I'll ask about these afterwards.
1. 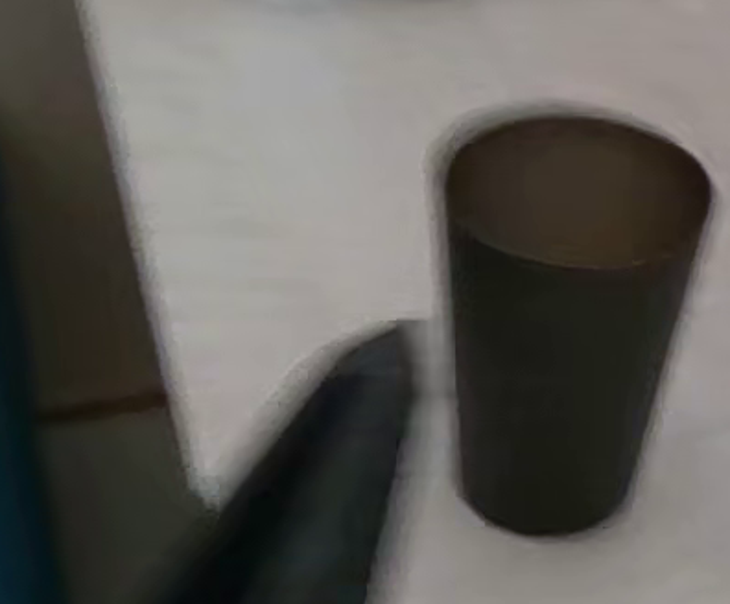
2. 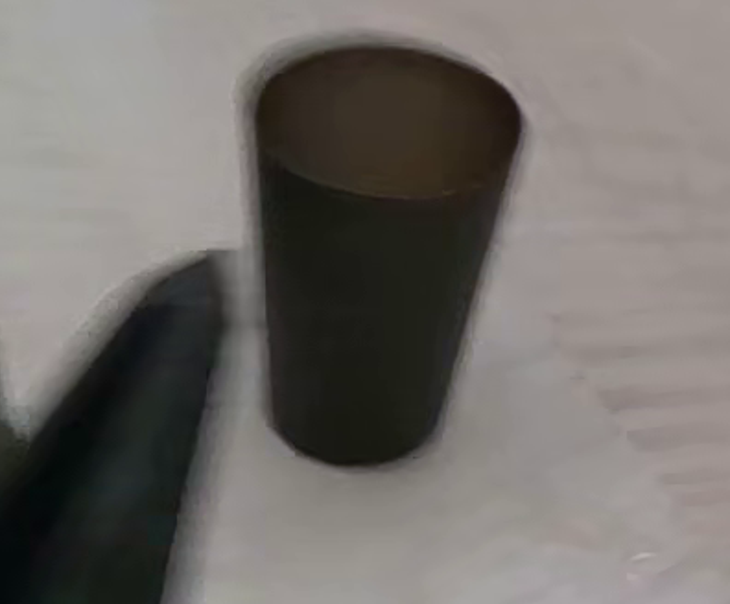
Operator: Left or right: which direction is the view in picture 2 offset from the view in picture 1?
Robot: right
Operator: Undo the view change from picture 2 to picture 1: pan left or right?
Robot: right
